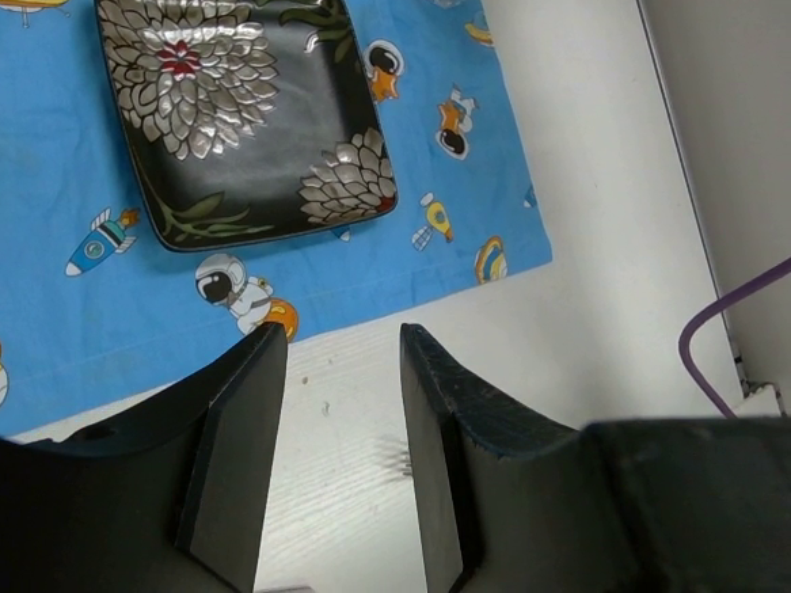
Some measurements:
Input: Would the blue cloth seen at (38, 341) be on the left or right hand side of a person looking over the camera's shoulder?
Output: left
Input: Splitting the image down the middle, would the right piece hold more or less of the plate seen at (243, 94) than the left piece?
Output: less
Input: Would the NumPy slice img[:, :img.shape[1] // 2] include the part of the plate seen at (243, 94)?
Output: yes
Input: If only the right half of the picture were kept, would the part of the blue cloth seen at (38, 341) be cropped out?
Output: yes
